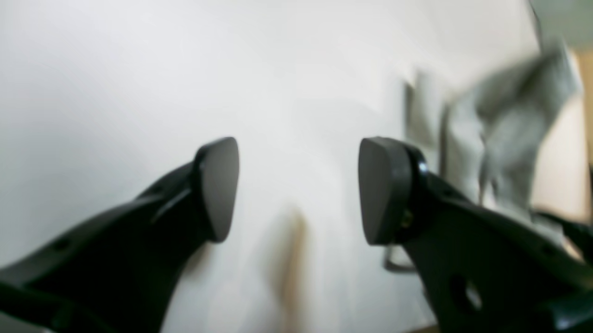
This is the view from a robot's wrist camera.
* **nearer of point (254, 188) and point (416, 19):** point (254, 188)
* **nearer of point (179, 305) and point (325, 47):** point (179, 305)
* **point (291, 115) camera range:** 16.1 centimeters
